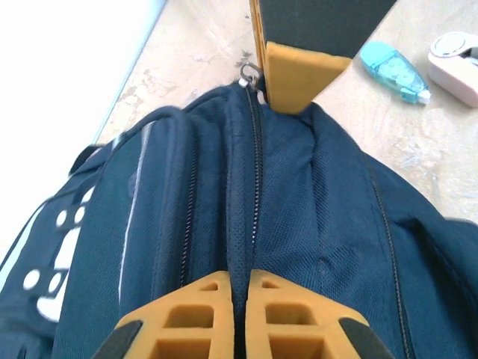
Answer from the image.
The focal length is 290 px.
Q: What is the depth gap between the gripper fingertips and the zipper at 255,108, along the approach direction only?
A) 56 mm
B) 93 mm
C) 20 mm
D) 33 mm
A: A) 56 mm
Q: is the gripper right of the bag at 168,190
A) No
B) Yes
A: B) Yes
Q: my fingertips and the blue correction tape at 384,63, less than 400 mm apart?
A) Yes
B) No
A: A) Yes
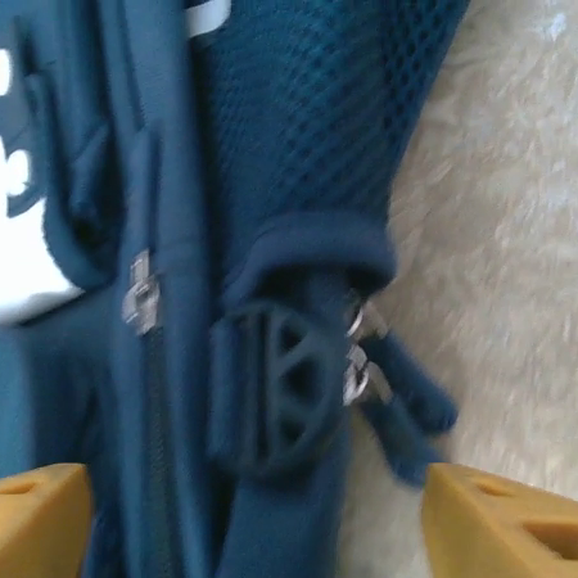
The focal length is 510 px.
Q: What is the depth gap between the gripper fingertips and the bag at 17,356, along the approach direction only?
A) 55 mm
B) 104 mm
A: A) 55 mm
Q: is the gripper right of the bag at 17,356
A) Yes
B) No
A: A) Yes
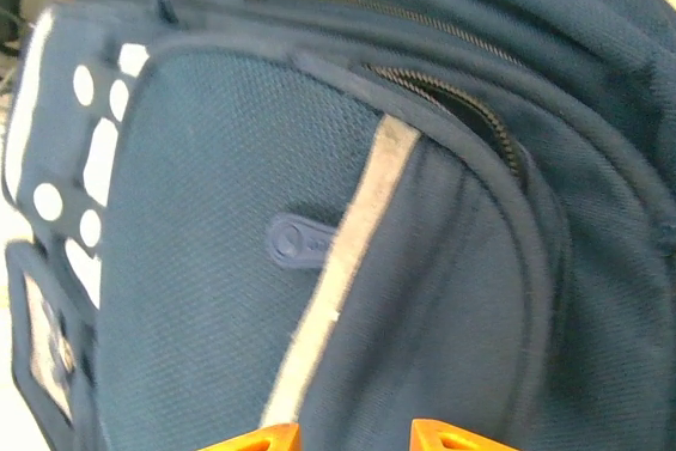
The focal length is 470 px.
Q: What is the depth gap between the gripper fingertips and the long zipper at 437,91, along the approach direction only?
A) 44 mm
B) 27 mm
C) 70 mm
A: A) 44 mm
Q: is the gripper right of the bag at 509,305
A) Yes
B) No
A: B) No
